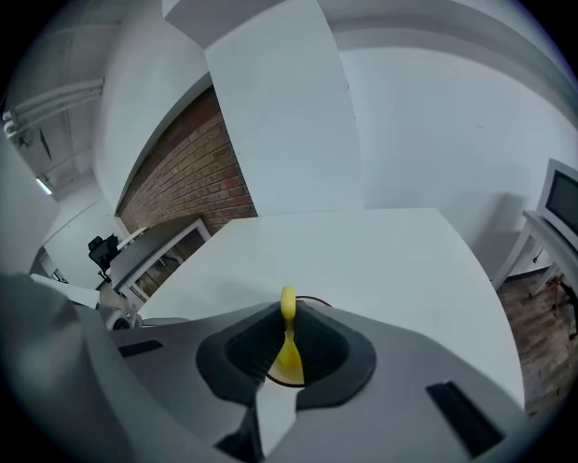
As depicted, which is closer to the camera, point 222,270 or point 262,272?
point 262,272

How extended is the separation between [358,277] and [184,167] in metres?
1.141

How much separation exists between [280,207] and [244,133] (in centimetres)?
27.8

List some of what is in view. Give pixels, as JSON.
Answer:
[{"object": "yellow brush", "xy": [288, 357]}]

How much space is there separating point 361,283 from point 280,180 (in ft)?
1.222

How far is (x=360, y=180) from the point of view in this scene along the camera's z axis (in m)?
0.352

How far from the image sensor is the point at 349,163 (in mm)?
339

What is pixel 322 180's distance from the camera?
392 mm

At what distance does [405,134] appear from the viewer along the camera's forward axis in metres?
0.335

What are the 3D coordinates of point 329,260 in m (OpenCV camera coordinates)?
(0.082, 0.060, 0.275)

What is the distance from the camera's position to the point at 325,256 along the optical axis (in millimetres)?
288

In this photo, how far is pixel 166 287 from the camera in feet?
1.080

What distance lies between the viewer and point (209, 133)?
597 millimetres

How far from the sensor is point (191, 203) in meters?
0.981

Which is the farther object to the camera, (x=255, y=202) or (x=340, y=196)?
(x=255, y=202)

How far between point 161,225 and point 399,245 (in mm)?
1832

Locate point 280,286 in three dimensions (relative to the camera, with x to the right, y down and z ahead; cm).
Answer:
(-1.7, 10.5, 25.9)

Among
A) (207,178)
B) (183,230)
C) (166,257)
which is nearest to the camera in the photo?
(207,178)
